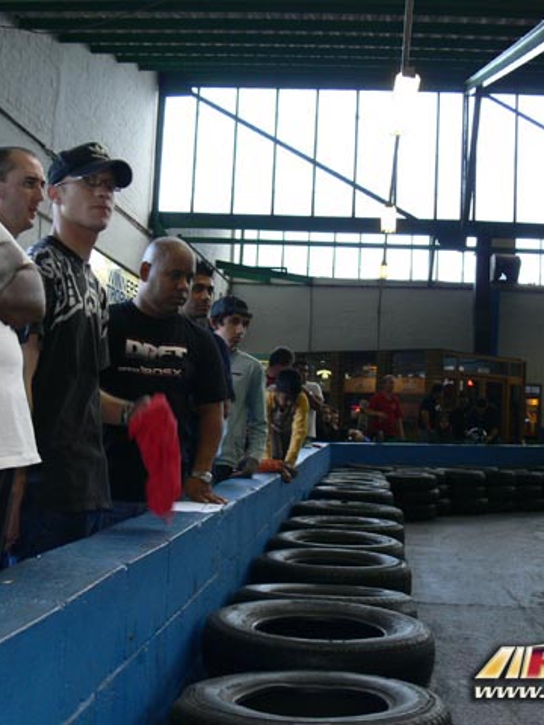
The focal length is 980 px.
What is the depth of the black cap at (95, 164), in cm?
273.0
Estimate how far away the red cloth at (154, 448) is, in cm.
265.0
